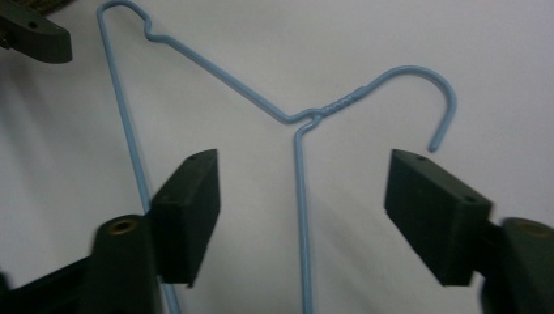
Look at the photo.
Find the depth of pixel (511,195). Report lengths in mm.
150 mm
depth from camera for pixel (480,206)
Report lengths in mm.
68 mm
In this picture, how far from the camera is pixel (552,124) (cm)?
16.2 cm
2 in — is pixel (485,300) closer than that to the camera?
no
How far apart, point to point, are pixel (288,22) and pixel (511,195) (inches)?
7.2 in
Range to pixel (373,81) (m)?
0.187 m
